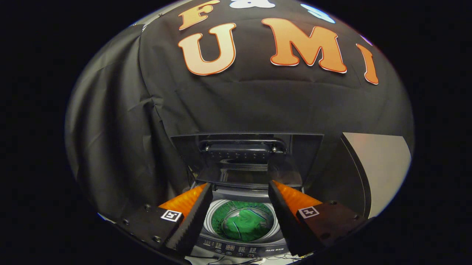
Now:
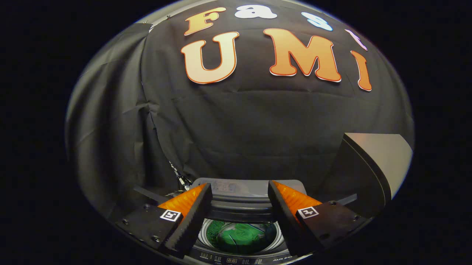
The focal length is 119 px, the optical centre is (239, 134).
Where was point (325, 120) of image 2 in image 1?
[328, 111]
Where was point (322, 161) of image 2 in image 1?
[325, 150]
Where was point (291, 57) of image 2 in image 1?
[293, 47]
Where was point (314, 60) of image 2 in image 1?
[317, 51]
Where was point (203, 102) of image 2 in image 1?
[206, 93]
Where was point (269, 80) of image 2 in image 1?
[270, 69]
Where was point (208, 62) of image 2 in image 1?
[206, 54]
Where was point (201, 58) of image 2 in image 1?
[199, 51]
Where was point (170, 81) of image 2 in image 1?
[172, 74]
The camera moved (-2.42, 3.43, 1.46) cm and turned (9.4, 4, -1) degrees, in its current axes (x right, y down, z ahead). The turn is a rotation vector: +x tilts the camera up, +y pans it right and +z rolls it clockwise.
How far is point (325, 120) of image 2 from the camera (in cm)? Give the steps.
Same point in image 1: (328, 111)
Lens distortion: too large to triangulate
Depth by eye ≈ 48.0 cm
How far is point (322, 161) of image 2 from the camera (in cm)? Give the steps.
Same point in image 1: (325, 150)
Lens distortion: too large to triangulate
Depth by eye ≈ 58.0 cm
